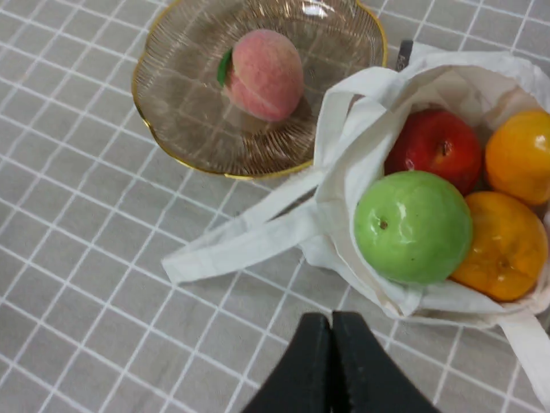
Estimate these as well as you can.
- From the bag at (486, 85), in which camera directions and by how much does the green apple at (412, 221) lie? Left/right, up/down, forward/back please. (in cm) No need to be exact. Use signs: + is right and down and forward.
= [-6, 10, -5]
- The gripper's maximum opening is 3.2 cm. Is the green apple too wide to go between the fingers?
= yes
